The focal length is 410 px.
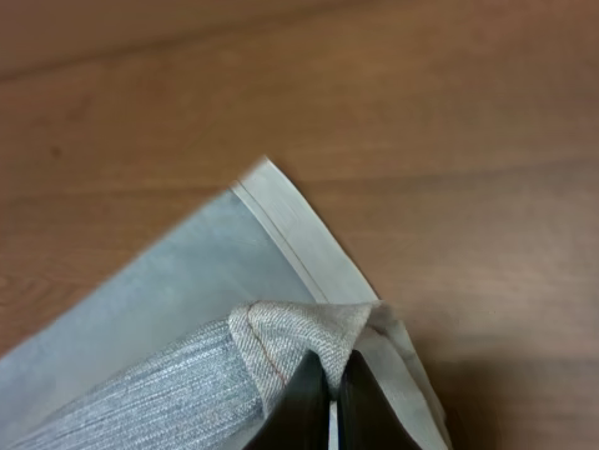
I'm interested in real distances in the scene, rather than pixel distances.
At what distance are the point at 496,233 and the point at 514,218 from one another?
14mm

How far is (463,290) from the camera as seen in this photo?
224 mm

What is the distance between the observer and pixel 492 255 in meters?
0.223

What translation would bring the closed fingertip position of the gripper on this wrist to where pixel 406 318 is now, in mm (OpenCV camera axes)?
(55, 20, 139)

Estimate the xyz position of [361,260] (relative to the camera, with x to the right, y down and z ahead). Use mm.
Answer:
(40, 23, 257)

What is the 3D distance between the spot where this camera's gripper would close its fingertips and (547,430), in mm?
160

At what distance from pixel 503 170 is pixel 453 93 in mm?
67

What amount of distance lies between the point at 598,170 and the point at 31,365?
44.6 cm

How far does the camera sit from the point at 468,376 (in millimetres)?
209

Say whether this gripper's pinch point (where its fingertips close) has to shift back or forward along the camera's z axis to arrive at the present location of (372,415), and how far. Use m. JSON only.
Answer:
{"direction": "back", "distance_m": 0.033}

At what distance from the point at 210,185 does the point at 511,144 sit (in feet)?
0.740

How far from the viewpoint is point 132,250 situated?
35.3cm

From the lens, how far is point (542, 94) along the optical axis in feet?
0.781

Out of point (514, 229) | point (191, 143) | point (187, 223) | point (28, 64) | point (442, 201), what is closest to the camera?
point (514, 229)

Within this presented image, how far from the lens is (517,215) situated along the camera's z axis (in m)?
0.223

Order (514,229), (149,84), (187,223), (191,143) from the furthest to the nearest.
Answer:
1. (149,84)
2. (191,143)
3. (187,223)
4. (514,229)

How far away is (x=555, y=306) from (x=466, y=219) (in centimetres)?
6.7

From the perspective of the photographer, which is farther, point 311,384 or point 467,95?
point 467,95

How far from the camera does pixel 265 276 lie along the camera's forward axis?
11.26 inches

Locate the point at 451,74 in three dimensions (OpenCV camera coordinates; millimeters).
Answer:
(105, -104, 271)

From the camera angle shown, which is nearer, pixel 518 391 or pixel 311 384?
pixel 311 384

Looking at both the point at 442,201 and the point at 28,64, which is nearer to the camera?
the point at 442,201

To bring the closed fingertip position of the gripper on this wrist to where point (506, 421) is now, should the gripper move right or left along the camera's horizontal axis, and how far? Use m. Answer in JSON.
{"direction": "right", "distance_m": 0.097}

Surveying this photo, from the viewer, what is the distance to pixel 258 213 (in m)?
0.306

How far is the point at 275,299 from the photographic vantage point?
0.277 metres

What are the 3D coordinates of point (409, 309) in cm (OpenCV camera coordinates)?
(6.5, 5.0, 23.4)

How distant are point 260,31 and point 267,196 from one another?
0.549 ft
